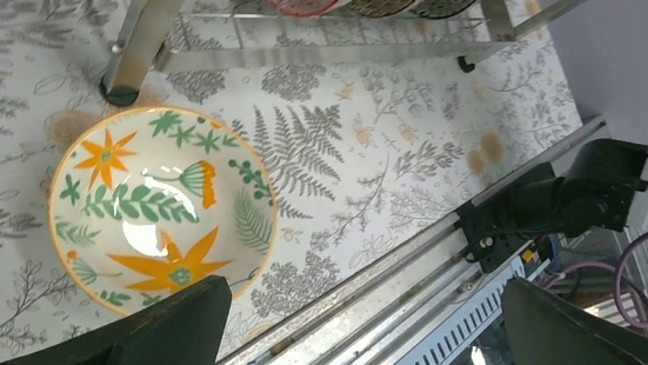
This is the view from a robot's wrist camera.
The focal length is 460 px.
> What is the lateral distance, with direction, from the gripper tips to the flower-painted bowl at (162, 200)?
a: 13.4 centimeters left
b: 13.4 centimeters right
a: 13.4 centimeters left
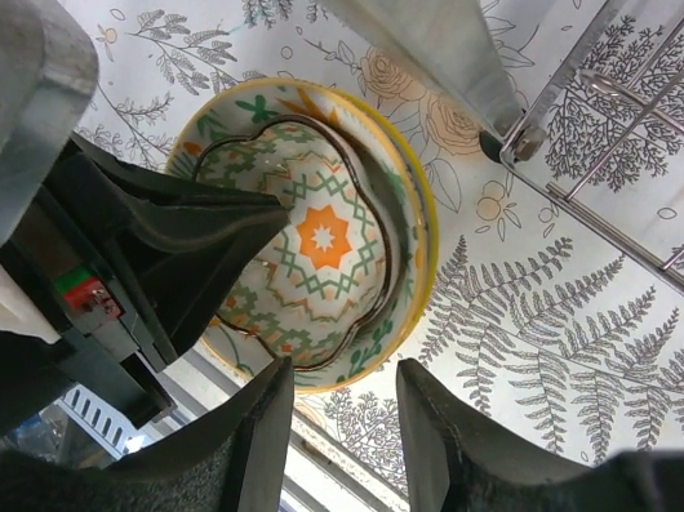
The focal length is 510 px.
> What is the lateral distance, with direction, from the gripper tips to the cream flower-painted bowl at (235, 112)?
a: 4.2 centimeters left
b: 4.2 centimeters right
a: 4.2 centimeters left
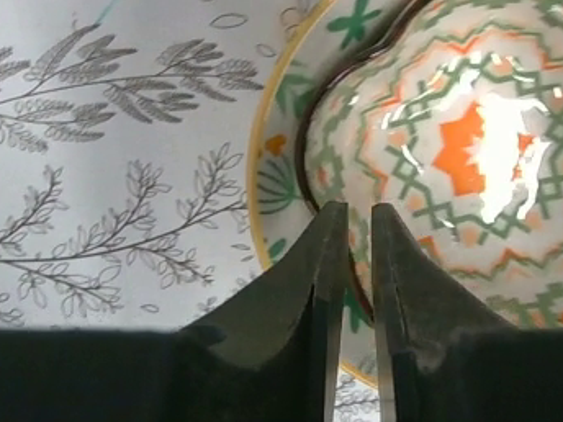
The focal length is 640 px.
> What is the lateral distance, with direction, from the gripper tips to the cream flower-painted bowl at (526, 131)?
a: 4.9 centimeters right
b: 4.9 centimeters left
a: 4.9 centimeters right
